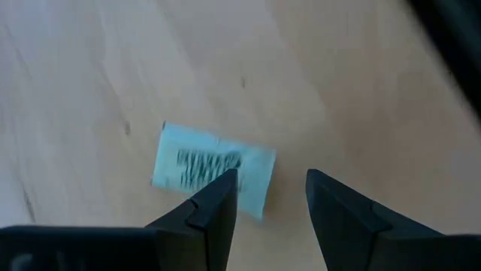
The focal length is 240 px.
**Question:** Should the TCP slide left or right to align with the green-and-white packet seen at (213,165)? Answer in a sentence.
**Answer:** The green-and-white packet seen at (213,165) is positioned to the gripper's left.

